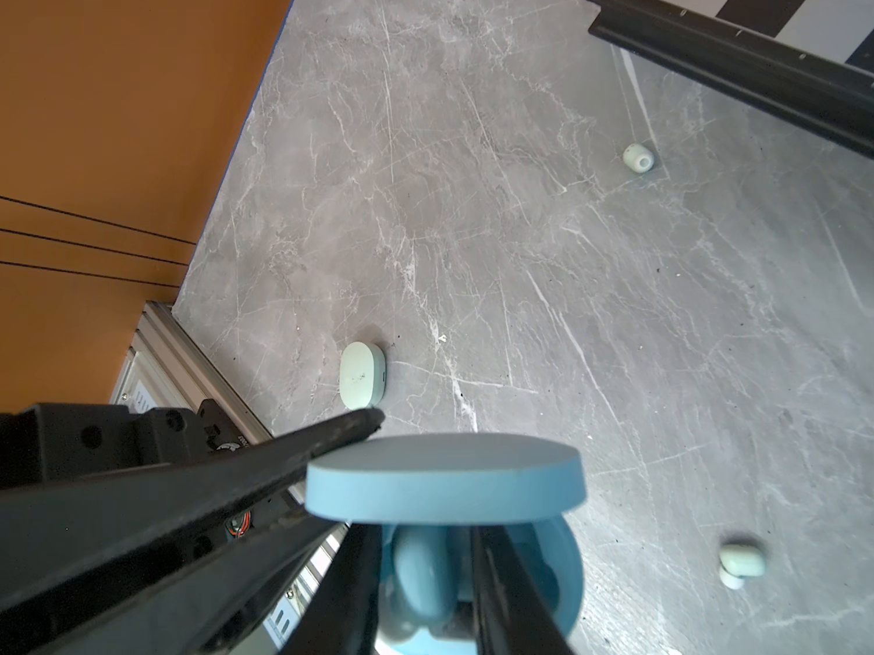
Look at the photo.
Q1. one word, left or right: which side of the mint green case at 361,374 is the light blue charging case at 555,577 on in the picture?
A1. right

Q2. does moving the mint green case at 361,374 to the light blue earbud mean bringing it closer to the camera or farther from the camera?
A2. closer

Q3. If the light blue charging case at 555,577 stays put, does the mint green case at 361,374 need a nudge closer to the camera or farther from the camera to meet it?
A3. closer

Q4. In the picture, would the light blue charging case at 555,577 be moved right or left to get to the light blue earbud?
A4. left

